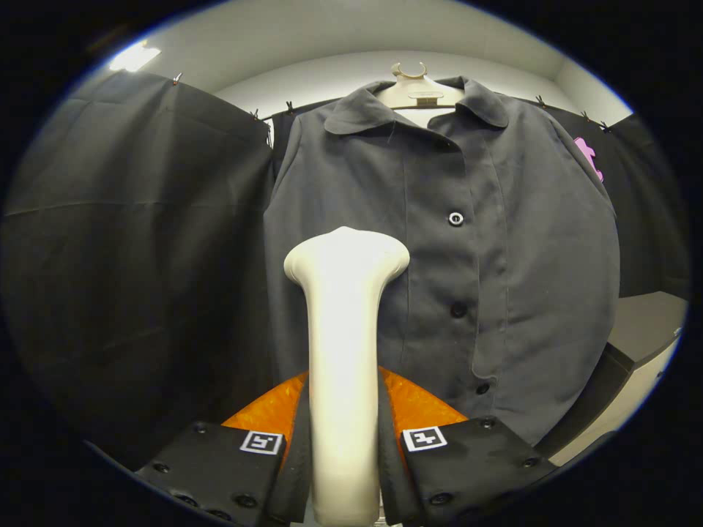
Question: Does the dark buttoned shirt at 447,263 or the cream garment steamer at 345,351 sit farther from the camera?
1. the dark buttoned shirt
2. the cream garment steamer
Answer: 1

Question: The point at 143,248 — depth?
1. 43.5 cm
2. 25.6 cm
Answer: 1

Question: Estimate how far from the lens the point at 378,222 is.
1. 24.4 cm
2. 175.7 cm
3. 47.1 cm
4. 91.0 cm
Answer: 1

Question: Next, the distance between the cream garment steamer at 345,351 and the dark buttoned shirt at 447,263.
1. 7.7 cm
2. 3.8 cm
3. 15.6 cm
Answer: 3

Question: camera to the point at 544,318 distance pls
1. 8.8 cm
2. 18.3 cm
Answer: 2

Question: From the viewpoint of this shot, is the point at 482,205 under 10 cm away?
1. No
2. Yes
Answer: 1

